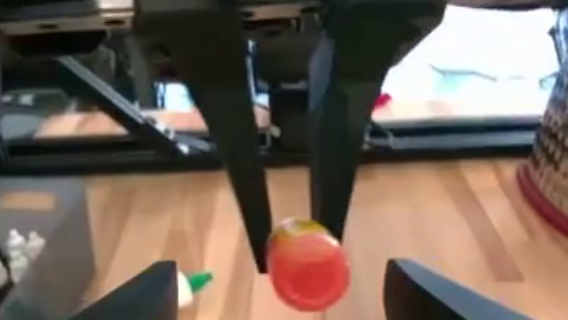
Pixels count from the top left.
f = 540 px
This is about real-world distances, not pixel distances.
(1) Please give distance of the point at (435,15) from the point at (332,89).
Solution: Approximately 34 millimetres
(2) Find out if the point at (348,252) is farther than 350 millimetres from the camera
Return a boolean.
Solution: True
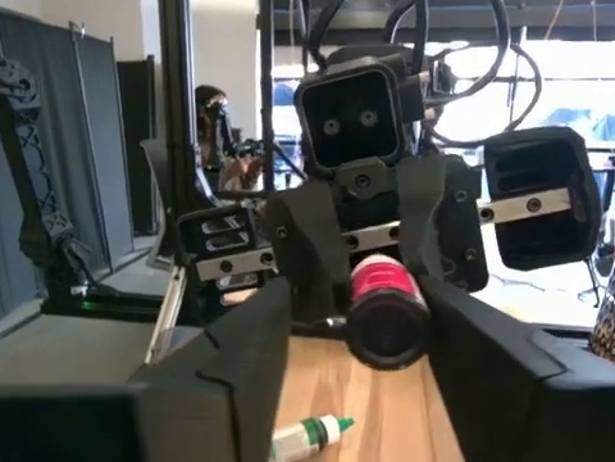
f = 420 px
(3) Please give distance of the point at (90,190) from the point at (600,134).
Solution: Approximately 4331 millimetres
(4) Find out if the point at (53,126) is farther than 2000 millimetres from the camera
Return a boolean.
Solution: True
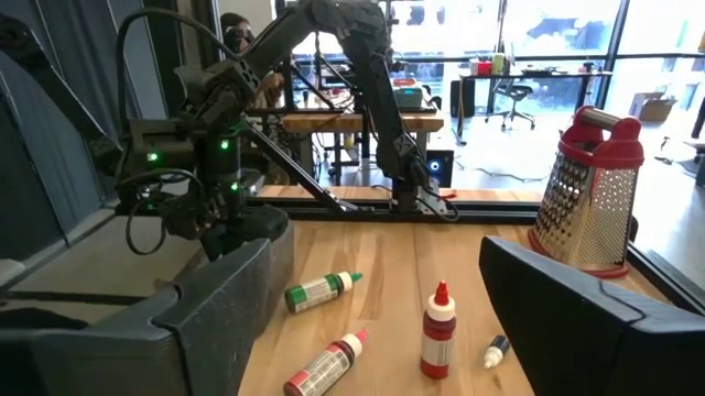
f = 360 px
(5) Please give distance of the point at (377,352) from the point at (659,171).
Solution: Approximately 3911 millimetres
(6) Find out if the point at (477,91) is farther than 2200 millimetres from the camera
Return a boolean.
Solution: True
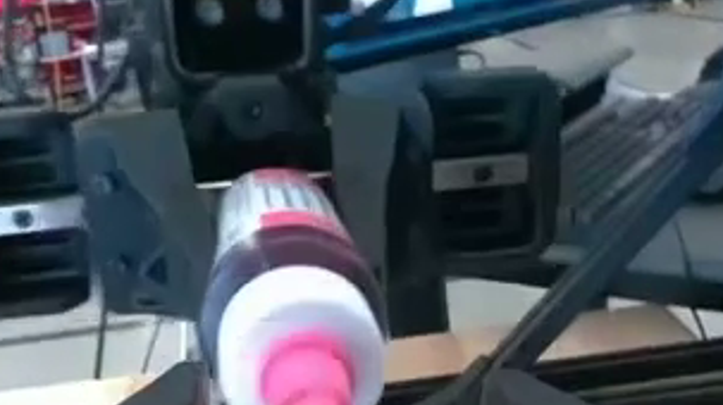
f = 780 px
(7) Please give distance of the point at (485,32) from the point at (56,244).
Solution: Approximately 801 millimetres
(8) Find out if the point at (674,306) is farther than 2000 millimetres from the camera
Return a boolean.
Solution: False
